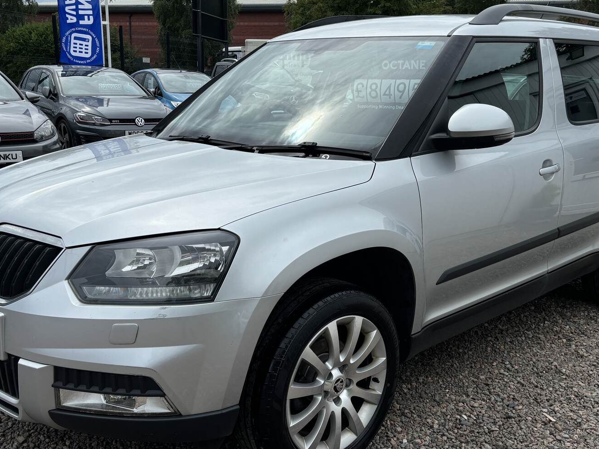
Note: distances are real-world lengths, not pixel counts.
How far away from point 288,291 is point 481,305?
1.19 meters

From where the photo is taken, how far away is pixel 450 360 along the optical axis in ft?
11.4

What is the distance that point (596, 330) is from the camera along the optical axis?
12.9 ft

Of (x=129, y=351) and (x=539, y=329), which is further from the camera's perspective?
(x=539, y=329)

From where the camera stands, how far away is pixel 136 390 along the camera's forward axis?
6.65 ft

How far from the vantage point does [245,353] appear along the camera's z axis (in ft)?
6.91

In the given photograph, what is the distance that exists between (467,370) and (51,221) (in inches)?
85.6

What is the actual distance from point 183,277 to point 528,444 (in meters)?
1.63

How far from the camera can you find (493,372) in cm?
335

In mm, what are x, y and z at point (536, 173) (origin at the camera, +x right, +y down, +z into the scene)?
(1134, -244, 3151)

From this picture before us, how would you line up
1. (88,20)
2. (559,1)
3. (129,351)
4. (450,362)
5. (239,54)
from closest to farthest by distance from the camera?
(129,351) < (450,362) < (88,20) < (239,54) < (559,1)

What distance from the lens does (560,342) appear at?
3.75m

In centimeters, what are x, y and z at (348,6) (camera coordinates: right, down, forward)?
(193, -850, 2586)

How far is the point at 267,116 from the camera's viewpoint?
3069mm

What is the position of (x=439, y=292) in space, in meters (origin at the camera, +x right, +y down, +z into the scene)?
(0.59, 0.29, 2.78)

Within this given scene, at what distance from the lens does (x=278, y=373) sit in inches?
85.5

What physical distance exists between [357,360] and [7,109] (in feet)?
22.4

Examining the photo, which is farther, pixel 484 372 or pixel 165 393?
pixel 484 372

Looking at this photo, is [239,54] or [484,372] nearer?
[484,372]

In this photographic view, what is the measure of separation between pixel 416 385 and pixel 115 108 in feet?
26.1

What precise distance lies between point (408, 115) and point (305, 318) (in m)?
0.99

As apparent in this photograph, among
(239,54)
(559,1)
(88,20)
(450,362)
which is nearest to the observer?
(450,362)

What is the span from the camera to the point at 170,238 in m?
2.06
